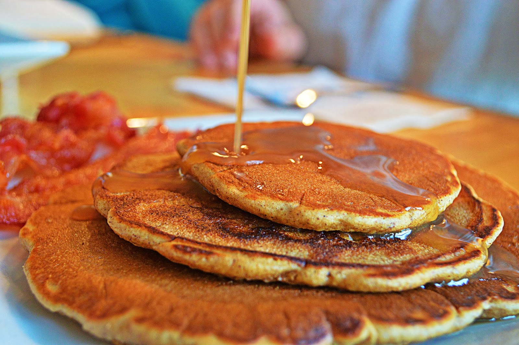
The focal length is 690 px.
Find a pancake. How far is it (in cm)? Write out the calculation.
Location: (286, 247)
Endpoints: (96, 206), (482, 262)
Size in the image = sqrt((482 - 96)**2 + (262 - 206)**2) = 390 px
Actual size ~ 12.5 cm
Depth = focal length * actual size / size in the image = 690 * 12.5 / 390 = 22.1 cm
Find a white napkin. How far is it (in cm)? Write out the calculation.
Location: (328, 101)
Endpoints: (173, 82), (467, 117)
Size in the image = sqrt((467 - 173)**2 + (117 - 82)**2) = 296 px
Actual size ~ 21.1 cm
Depth = focal length * actual size / size in the image = 690 * 21.1 / 296 = 49.2 cm
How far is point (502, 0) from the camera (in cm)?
57.0
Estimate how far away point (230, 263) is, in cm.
21.1
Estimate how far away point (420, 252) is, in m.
0.222
